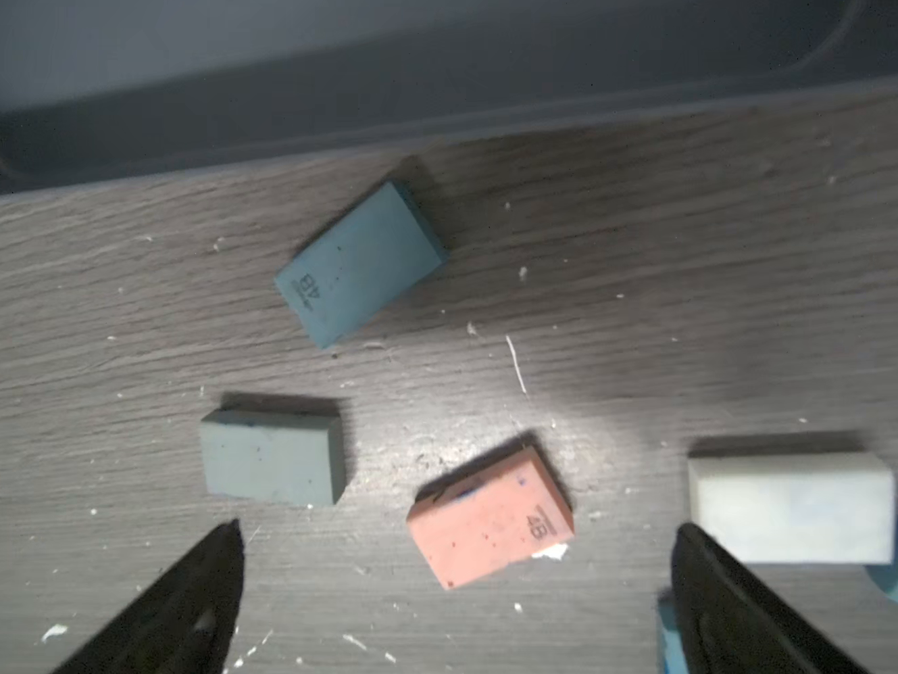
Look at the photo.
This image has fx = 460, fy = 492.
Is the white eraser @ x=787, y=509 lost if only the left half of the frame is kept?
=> yes
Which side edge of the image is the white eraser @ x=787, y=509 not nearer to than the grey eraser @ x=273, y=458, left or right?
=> left
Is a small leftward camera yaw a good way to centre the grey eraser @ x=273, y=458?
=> yes
